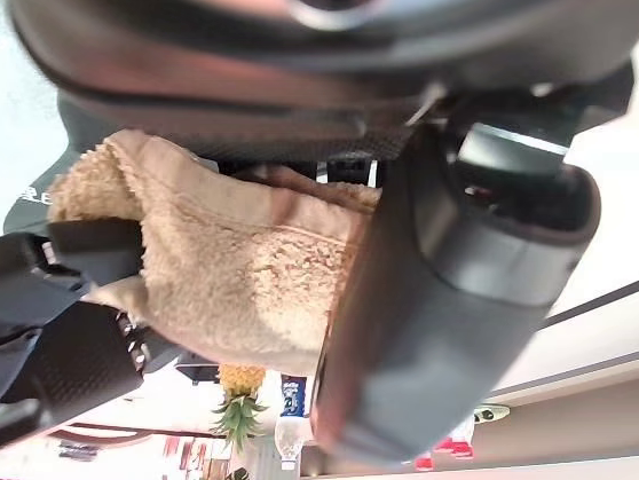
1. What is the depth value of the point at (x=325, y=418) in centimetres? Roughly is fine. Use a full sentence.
As far as I can tell, the point at (x=325, y=418) is 9 cm from the camera.
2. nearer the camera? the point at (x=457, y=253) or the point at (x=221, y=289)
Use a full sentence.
The nearer to the camera, of the point at (x=457, y=253) and the point at (x=221, y=289), is the point at (x=457, y=253).
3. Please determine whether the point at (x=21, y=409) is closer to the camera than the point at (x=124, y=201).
no
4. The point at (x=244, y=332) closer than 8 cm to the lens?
no
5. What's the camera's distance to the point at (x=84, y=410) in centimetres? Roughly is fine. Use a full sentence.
The camera sees the point at (x=84, y=410) at a depth of 18 cm.
